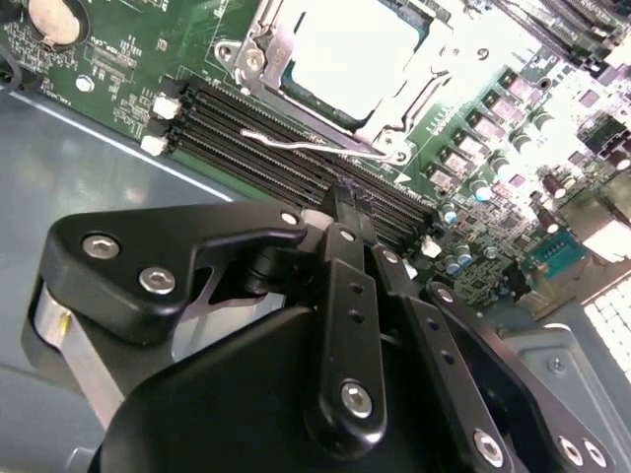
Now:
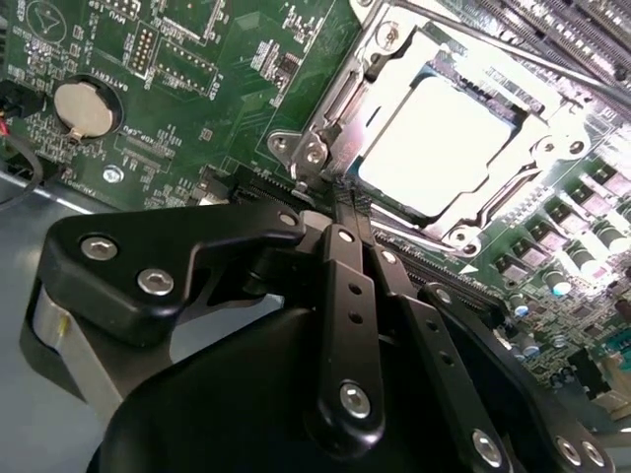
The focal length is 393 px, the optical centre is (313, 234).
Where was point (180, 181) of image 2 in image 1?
[143, 91]
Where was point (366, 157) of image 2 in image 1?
[296, 61]
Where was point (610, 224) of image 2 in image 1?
[523, 132]
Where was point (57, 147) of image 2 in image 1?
[35, 57]
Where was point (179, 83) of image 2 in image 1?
out of view
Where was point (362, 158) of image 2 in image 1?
[293, 62]
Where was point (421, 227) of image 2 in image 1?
[352, 131]
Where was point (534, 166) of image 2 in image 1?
[447, 71]
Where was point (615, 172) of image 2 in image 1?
[516, 76]
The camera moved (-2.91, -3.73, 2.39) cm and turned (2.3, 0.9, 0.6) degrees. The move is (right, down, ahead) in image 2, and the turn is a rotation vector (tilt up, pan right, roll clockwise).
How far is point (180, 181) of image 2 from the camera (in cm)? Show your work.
Same point in image 1: (143, 91)
Lens distortion: small
Without the rotation = (143, 91) rotated by (-2.3, -0.9, -0.6) degrees = (137, 109)
Disparity in y = 109 - 181 = -72 px
Pixels from centre = 109 - 234 = -125 px
Depth = (focal length * move down - pixels from centre * move ahead) / disparity = (393 * (-3.73) - (-125) * 2.39) / (-72) = (-1465.89 - (-298.75)) / (-72) = -1167.14 / (-72) = 16.2 cm
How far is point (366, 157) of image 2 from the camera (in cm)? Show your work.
Same point in image 1: (296, 61)
Lens distortion: small
Without the rotation = (296, 61) rotated by (-2.3, -0.9, -0.6) degrees = (288, 80)
Disparity in x = 288 - 366 = -78 px
Pixels from centre = 288 - 313 = -25 px
Depth = (focal length * move right - pixels from centre * move ahead) / disparity = (393 * (-2.91) - (-25) * 2.39) / (-78) = (-1143.63 - (-59.75)) / (-78) = -1083.88 / (-78) = 13.9 cm
